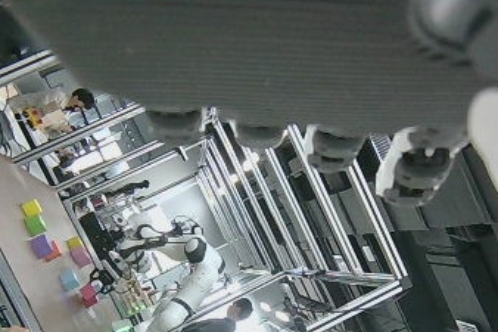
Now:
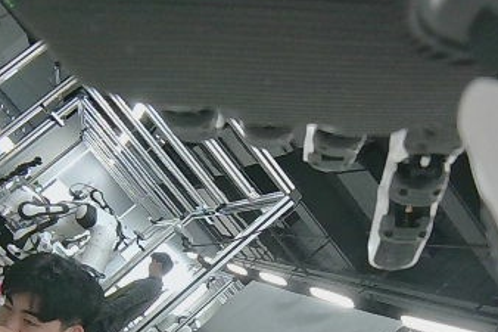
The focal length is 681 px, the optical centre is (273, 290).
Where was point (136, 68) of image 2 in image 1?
on the gripper
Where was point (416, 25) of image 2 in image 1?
on the gripper
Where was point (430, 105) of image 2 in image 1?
on the gripper
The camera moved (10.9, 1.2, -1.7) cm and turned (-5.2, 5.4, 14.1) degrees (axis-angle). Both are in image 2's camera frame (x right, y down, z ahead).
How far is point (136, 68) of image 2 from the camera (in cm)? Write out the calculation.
Match in image 1: it moves with the camera, so can't triangulate
Depth by eye: about 8.9 cm
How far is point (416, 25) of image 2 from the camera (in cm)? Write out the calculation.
Match in image 1: it moves with the camera, so can't triangulate
Depth by eye: about 7.7 cm
